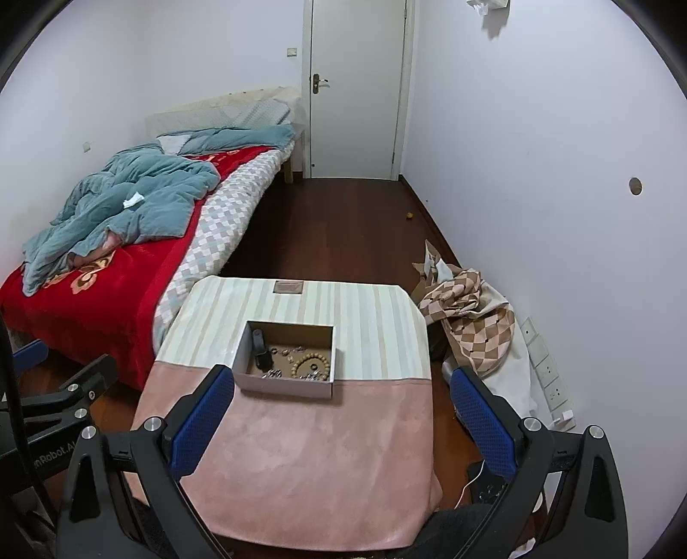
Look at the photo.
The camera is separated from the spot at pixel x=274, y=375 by 49.0 cm.
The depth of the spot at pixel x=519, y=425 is 6.5 cm.
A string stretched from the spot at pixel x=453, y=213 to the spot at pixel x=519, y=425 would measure 158.8 cm.
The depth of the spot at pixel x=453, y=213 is 143.9 cm.
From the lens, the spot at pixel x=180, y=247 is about 72.0 cm away.
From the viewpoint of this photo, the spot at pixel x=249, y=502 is 31.1 cm away.
